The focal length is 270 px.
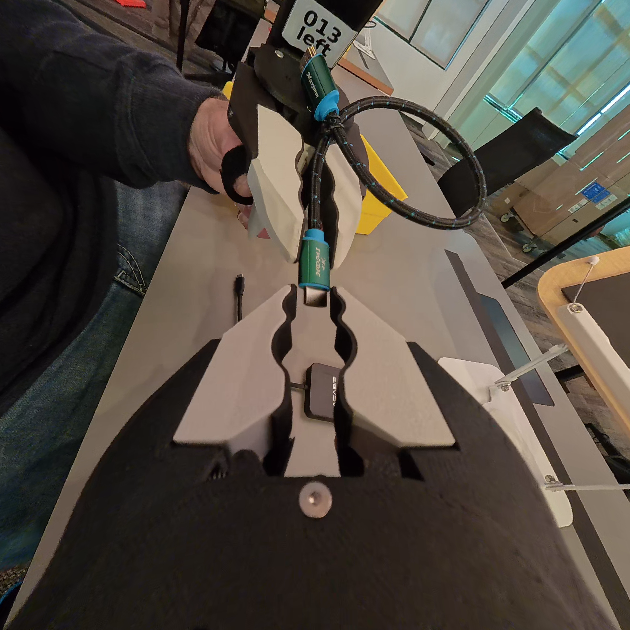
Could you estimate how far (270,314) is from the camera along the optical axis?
107 millimetres

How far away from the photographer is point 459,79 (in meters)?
4.127

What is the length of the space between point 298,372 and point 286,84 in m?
0.257

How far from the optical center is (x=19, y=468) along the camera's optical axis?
0.699 ft

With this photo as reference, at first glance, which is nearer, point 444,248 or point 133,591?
point 133,591

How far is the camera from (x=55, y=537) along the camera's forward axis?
0.172 meters

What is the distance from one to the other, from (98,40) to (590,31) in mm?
6539

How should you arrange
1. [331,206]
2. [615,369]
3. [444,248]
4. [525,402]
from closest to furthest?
[331,206], [615,369], [525,402], [444,248]

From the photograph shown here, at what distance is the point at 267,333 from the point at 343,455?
23.5cm

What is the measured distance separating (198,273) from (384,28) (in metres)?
5.219

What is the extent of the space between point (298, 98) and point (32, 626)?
22.2 cm

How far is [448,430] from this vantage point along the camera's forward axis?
0.217ft

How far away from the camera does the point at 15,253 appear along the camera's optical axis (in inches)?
7.57

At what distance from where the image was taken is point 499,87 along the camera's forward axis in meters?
4.233

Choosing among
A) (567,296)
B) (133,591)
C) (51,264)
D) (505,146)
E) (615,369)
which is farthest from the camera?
(505,146)

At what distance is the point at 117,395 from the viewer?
227 mm

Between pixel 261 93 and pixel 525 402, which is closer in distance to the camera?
pixel 261 93

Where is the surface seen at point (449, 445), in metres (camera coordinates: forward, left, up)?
(0.063, -0.031, -0.031)

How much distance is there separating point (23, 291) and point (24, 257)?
0.026 m

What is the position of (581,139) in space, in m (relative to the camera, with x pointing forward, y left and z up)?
(4.448, -4.385, 2.886)

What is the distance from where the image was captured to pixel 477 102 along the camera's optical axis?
4.114 metres

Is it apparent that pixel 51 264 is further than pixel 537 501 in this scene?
Yes

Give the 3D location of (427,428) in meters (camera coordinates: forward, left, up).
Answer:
(0.066, -0.028, -0.028)
